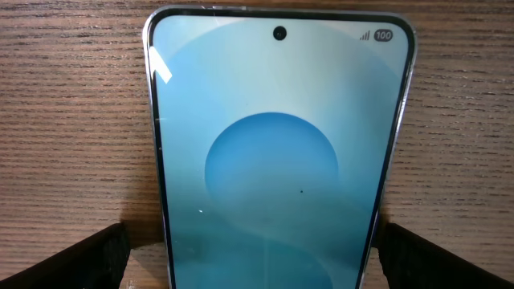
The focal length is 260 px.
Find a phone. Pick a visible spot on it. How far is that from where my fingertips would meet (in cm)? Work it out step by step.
Where the fingertips would meet: at (254, 237), depth ≈ 9.5 cm
Phone: at (279, 83), depth ≈ 7.5 cm
Ahead = object depth − fingertip depth = 7.5 − 9.5 = -2.0 cm
Right of the fingertips ≈ 0.7 cm
Down from the fingertips ≈ -5.2 cm
Distance = √(ahead² + right² + down²) = √((-2.0)² + 0.7² + (-5.2)²) = 5.6 cm
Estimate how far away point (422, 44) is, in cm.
7.7
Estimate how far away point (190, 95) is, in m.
0.077
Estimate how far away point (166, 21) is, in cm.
7.1
